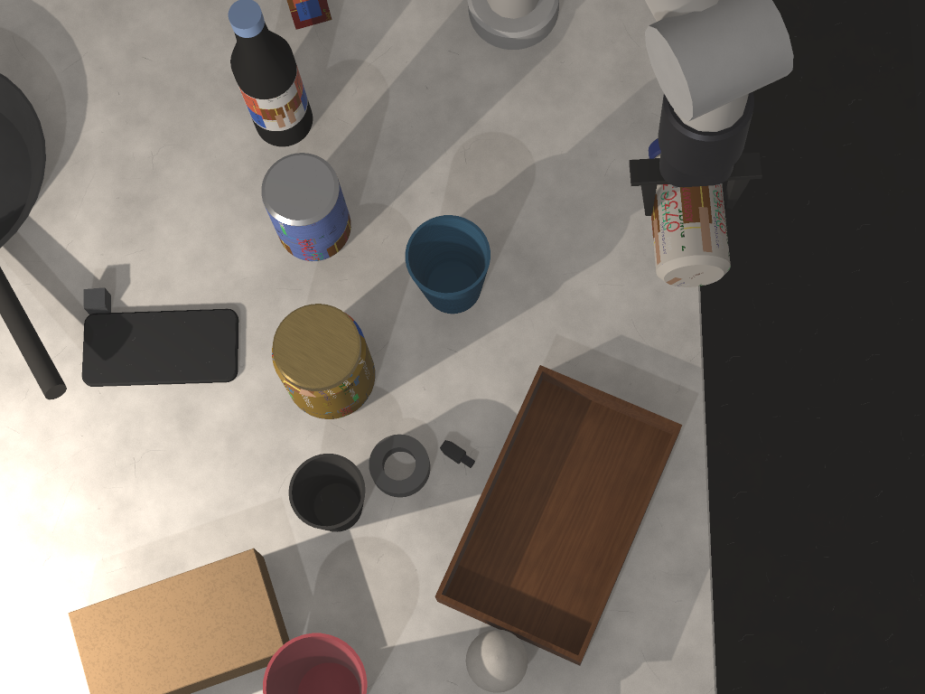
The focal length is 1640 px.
Q: What's the camera depth reading for the tray at pixel column 558, row 514 (feet)? No need to be exact. Write numbers in words.
A: Five feet.
Q: Guess how far the phone at pixel column 160, row 348 is from the lens. (in feet) No need to be exact. Write numbers in words.
A: Five feet.
Q: Give me the range from the camera to the block at pixel column 97, row 301. (in feet) No need to be exact. Write numbers in words.
A: Five feet.
Q: Camera distance of the spot at column 518, row 242 (feet)? No need to be exact. Write numbers in words.
A: Five feet.
Q: Give me the range from the camera to the jar at pixel column 689, row 232. (in feet) No need to be exact. Write numbers in words.
A: Four feet.
Q: The spot at column 38, row 154 is how far from the camera (feet)? No need to be exact. Write numbers in words.
A: Five feet.
Q: What depth would a depth sensor at the camera report for the spot at column 339, row 351 (feet)? No need to be exact. Write numbers in words.
A: Five feet.
Q: How far is the jar at pixel column 689, row 232 to the phone at pixel column 160, row 348 (feet)? No need to be exact. Write numbers in words.
A: Two feet.
